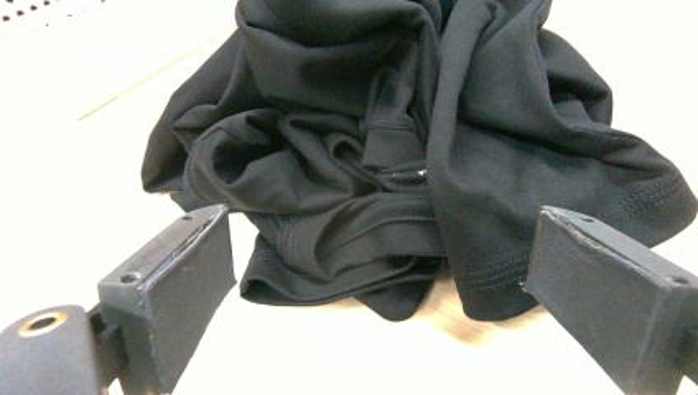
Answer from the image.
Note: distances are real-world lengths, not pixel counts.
Operator: How much is the distance from the spot at (297, 234) to the spot at (223, 325)?
Robot: 5.8 cm
Operator: Give me the depth of the spot at (443, 361).
Robot: 15.4 cm
Operator: How far from the camera would you say the spot at (223, 325) is?
Robot: 17.4 cm
Operator: whats closer to the camera the spot at (557, 153) or the spot at (297, 234)
Robot: The spot at (557, 153)
Operator: What's the depth of the spot at (578, 109) in this frame?
Robot: 15.5 cm
Operator: Tell me the distance from the camera to the spot at (213, 349).
Robot: 16.7 cm
